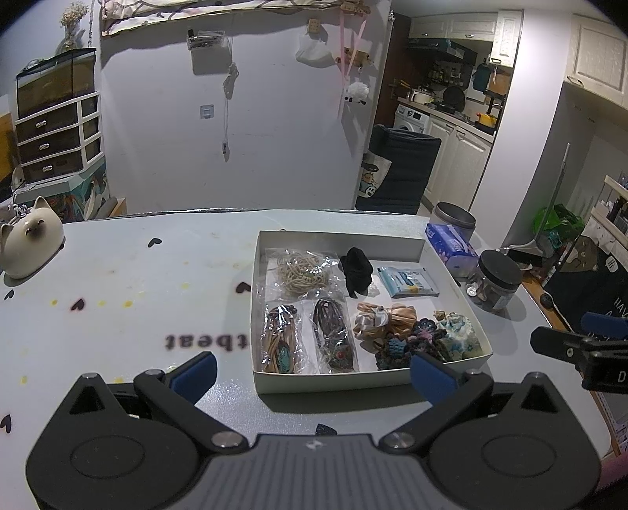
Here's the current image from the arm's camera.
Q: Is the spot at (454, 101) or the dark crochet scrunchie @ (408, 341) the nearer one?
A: Should be the dark crochet scrunchie @ (408, 341).
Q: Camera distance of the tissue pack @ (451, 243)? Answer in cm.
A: Around 51.9 centimeters.
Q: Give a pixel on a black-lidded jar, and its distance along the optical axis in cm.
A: (497, 281), 43.4 centimeters
